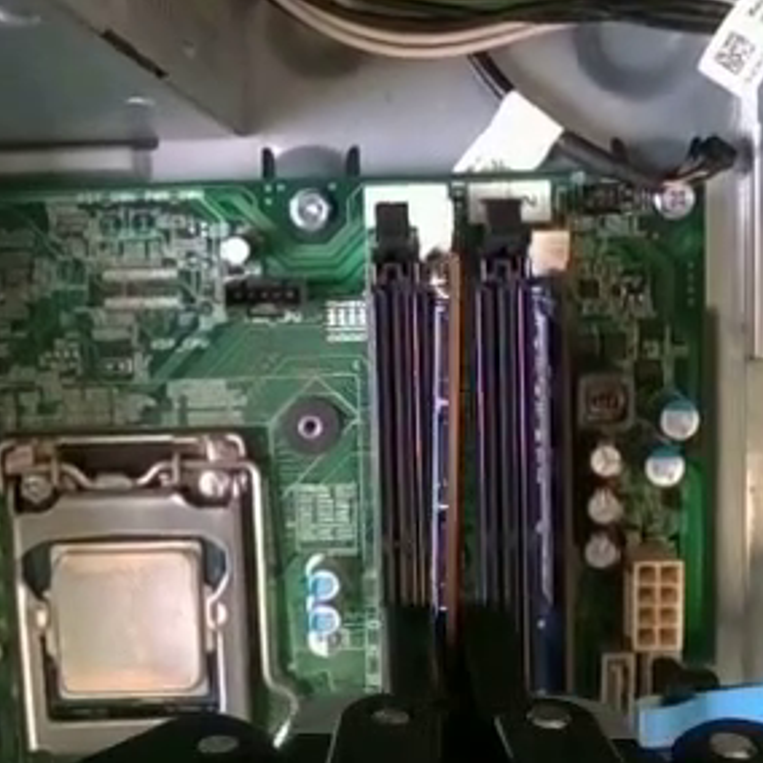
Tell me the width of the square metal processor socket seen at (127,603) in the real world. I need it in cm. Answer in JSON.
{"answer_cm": 3}

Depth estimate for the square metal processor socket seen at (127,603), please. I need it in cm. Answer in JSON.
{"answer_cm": 21}

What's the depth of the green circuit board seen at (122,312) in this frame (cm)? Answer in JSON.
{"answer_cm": 21}

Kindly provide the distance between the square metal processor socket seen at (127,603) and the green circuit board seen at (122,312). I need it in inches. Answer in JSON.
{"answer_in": 2}

